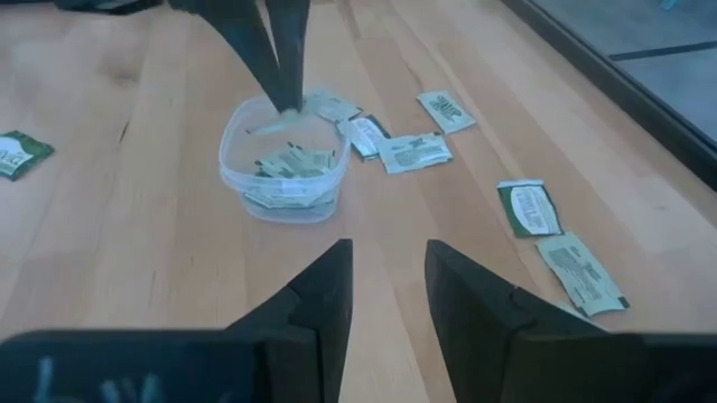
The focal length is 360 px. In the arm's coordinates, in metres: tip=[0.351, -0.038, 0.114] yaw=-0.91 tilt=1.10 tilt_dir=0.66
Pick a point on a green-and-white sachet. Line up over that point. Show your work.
Green-and-white sachet: at (527, 202)
Going straight down, the gripper lands at: (373, 383)
Gap right in the image ≈ 0.123 m
Gap up in the image ≈ 0.130 m
Image right, in the arm's axes = (cos(yaw), sin(yaw)) = (cos(-0.91), sin(-0.91)) = (0.614, -0.790)
Image up, in the arm's axes = (-sin(yaw), cos(yaw)) = (0.790, 0.614)
Move = gap right · image right + gap up · image up = 0.123 · (0.614, -0.790) + 0.130 · (0.790, 0.614) = (0.178, -0.017) m
Target = tip + move = (0.351, -0.038) + (0.178, -0.017) = (0.529, -0.055) m
Distance to move = √(0.178² + (-0.017)²) = 0.179 m
Already lined up (within 0.02 m)? 0.179 ≥ 0.02, so no
